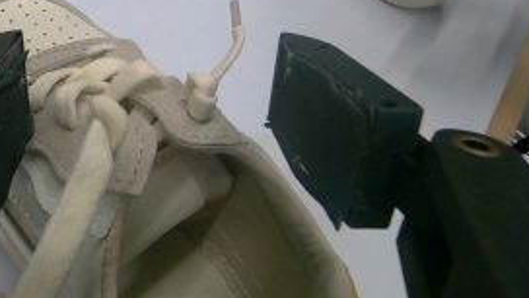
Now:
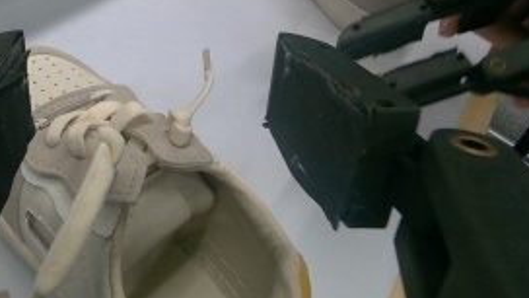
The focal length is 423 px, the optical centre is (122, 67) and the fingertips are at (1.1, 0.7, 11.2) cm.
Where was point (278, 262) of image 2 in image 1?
[316, 271]
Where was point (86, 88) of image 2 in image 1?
[82, 41]
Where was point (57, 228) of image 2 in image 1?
[42, 225]
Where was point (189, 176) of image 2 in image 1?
[206, 157]
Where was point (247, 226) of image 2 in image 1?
[272, 220]
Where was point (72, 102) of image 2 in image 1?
[64, 56]
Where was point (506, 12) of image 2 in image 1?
out of view
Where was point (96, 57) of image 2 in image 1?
[96, 4]
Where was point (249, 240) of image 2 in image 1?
[273, 235]
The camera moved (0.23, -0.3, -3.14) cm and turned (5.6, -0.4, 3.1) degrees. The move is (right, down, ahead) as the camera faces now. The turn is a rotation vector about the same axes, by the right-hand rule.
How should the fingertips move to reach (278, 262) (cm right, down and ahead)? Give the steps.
In image 1: (316, 271)
Lens distortion: small
With the camera's turn undone = (316, 271) rotated by (-5.6, 0.4, -3.1) degrees = (343, 314)
Shift in x = 343 - 278 = 65 px
Pixels from centre = 343 - 122 = 221 px
Depth = (focal length * move right - pixels from centre * move ahead) / shift = (423 * 0.23 - 221 * (-3.14)) / 65 = (97.29 - (-693.94)) / 65 = 791.23 / 65 = 12.2 cm
Right of the camera = (x - centre x) * depth / focal length = (278 - 122) * 12.2 / 423 = 4.5 cm
Down from the camera = (y - centre y) * depth / focal length = (262 - 67) * 12.2 / 423 = 5.6 cm
Offset = (right, down, depth) - fingertips = (4.5, 5.6, 12.2) - (1.1, 0.7, 11.2) = (3.4, 4.9, 1.0) cm
If I closed now, would that point be between the fingertips? no
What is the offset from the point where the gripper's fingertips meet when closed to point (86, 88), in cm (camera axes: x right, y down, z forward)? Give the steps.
In image 1: (82, 41)
Lens distortion: small
With the camera's turn undone = (82, 41) rotated by (-5.6, 0.4, -3.1) degrees = (85, 84)
Shift in y = 84 - 88 = -4 px, too small to triangulate
Estimated depth: about 16.0 cm
Right of the camera = (x - centre x) * depth / focal length = (86 - 122) * 16.0 / 423 = -1.4 cm
Down from the camera = (y - centre y) * depth / focal length = (88 - 67) * 16.0 / 423 = 0.8 cm
Offset = (right, down, depth) - fingertips = (-1.4, 0.8, 16.0) - (1.1, 0.7, 11.2) = (-2.5, 0.1, 4.8) cm
If I closed now, would that point be between the fingertips? no
